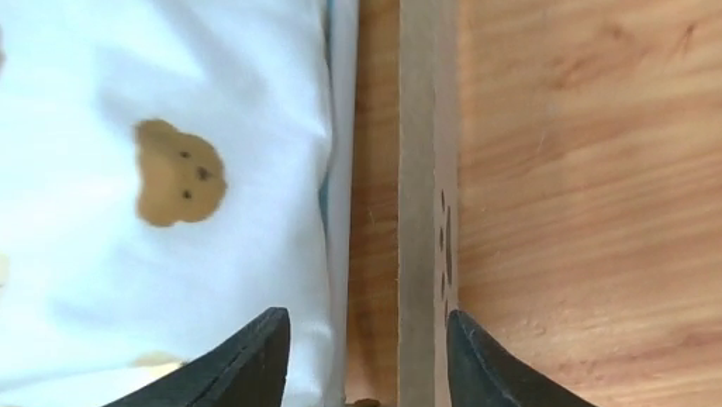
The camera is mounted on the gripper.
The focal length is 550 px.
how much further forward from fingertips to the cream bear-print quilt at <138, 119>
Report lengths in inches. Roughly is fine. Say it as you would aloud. three inches
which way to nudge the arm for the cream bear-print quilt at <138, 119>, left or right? left
